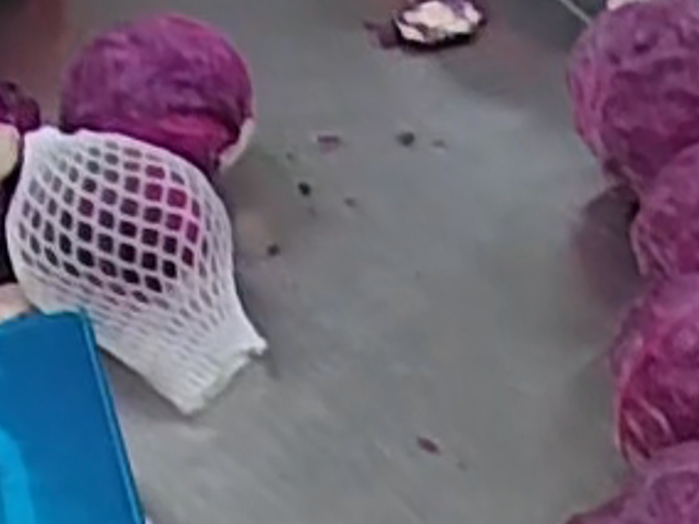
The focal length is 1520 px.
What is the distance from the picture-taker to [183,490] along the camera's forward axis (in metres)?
0.740

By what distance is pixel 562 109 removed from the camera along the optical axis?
3.196ft

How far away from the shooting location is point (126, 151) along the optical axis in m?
0.813

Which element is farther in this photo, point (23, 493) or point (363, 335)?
point (363, 335)

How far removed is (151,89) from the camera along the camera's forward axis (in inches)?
35.44

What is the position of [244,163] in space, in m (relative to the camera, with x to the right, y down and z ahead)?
(-0.065, -0.061, 0.948)

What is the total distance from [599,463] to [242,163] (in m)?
0.320

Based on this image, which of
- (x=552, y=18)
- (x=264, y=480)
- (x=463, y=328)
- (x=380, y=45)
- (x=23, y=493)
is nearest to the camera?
(x=23, y=493)

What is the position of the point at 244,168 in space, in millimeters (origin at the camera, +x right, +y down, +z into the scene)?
(-65, -58, 947)

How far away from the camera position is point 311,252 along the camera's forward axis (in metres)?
0.916

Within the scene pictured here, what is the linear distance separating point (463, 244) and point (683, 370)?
269 mm

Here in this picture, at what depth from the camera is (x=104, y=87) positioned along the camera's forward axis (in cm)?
90.5

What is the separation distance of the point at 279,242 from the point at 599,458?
0.265 m

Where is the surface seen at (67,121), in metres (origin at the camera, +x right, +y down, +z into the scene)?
(-0.171, -0.085, 0.924)

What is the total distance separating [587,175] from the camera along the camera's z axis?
918 mm

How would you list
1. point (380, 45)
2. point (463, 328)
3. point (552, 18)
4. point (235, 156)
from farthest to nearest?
point (552, 18) > point (380, 45) > point (235, 156) > point (463, 328)

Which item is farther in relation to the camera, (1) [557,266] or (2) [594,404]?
(1) [557,266]

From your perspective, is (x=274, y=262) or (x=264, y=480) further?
(x=274, y=262)

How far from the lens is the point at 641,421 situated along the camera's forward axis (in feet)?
2.201

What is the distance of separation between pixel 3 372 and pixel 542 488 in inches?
10.26

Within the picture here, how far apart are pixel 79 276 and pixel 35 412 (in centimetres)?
17.2

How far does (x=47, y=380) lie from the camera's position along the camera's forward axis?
0.641 m
